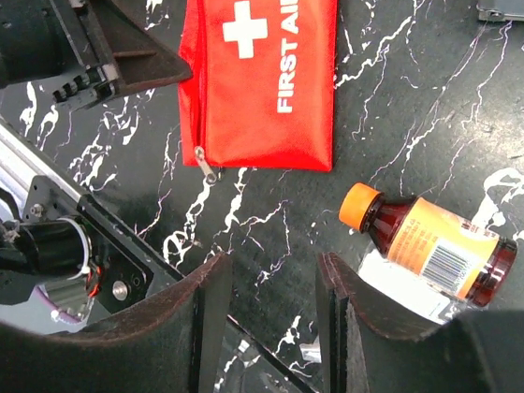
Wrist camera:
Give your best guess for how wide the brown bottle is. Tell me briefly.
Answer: Measured across, the brown bottle comes to 1.5 in.
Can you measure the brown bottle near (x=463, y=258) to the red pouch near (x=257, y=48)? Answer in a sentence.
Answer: The Euclidean distance from the brown bottle near (x=463, y=258) to the red pouch near (x=257, y=48) measures 7.7 in.
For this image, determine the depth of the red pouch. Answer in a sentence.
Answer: From the look of it, the red pouch is 10.3 in from the camera.
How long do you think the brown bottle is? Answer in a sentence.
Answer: The overall length of the brown bottle works out to 3.8 in.
